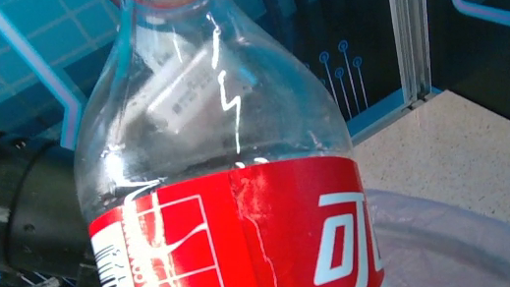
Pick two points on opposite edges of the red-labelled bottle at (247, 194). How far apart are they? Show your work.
Actual span ≈ 5.0 cm
Endpoints: (90, 234), (356, 167)
Span in the image = √((356 − 90)² + (234 − 167)²) = 274 px
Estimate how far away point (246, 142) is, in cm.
6.6
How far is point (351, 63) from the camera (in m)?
0.64
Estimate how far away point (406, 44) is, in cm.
64.5
